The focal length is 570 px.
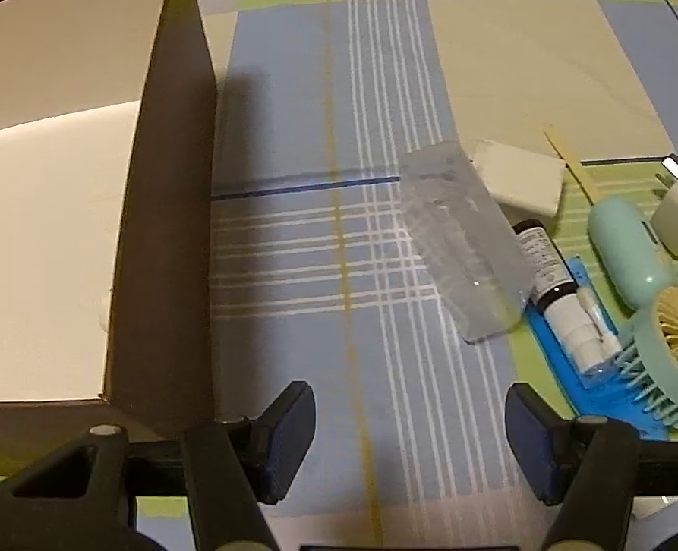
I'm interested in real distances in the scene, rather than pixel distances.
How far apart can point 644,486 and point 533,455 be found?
0.028m

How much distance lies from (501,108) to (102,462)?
1.064ft

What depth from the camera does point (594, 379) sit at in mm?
236

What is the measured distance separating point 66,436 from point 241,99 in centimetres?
25.2

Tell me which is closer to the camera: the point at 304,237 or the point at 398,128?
the point at 304,237

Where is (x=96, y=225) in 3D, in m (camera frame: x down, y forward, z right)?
(-0.028, 0.314, -0.145)

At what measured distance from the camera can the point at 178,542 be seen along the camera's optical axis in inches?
9.01

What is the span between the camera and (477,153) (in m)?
0.296

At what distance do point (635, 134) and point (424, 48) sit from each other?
6.20 inches

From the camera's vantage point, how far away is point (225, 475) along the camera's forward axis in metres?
0.083

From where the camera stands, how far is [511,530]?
8.89 inches

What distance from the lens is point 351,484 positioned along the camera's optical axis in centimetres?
24.2

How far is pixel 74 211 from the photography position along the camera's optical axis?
0.320 m

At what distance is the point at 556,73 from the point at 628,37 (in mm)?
89

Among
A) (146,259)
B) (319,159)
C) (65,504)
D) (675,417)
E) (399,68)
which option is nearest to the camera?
(65,504)

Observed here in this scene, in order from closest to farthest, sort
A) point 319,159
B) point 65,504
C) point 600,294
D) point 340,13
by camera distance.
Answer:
point 65,504, point 600,294, point 319,159, point 340,13

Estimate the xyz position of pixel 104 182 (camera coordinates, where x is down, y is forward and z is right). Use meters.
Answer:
(-0.056, 0.328, -0.147)

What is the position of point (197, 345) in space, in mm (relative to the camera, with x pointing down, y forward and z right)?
(32, 251, -65)

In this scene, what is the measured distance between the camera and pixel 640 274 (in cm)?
24.8

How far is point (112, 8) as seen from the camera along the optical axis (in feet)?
0.946

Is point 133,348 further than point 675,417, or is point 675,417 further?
point 675,417

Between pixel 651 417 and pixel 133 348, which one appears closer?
pixel 133 348

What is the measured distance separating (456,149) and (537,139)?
0.319 feet
